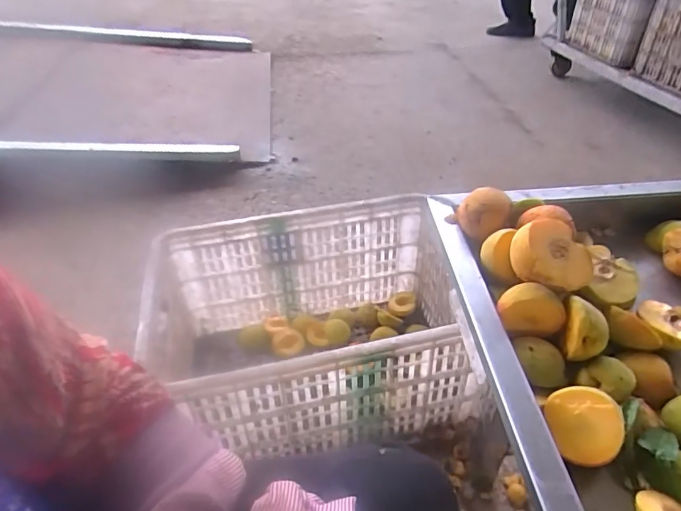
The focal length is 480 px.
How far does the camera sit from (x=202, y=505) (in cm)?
26.3

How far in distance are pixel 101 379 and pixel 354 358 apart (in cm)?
39.0

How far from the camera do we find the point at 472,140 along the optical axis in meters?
1.678

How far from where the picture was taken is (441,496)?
339mm

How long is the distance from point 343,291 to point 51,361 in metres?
0.779

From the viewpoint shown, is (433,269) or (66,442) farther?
(433,269)

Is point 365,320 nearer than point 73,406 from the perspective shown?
No

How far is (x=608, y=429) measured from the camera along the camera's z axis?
354mm

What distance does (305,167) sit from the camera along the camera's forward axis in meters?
1.585

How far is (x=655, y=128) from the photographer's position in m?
1.491

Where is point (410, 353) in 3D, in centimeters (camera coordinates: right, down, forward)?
(9.8, 13.8, 66.7)

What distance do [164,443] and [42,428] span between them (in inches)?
2.62

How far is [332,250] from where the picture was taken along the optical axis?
92.8cm

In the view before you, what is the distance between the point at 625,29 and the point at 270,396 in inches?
66.50

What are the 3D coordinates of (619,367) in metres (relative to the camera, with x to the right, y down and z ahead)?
(0.236, 0.095, 0.402)

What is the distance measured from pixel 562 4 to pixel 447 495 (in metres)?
1.953

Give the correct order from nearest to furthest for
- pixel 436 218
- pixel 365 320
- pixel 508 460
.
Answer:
pixel 436 218
pixel 508 460
pixel 365 320

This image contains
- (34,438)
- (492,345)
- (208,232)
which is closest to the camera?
(34,438)

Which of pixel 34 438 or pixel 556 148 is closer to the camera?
pixel 34 438

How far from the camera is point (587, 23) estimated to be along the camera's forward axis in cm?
169.7

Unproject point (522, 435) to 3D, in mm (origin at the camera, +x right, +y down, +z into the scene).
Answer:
(134, 132, 351)

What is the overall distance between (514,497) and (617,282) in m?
0.429

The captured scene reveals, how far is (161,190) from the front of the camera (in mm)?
1545
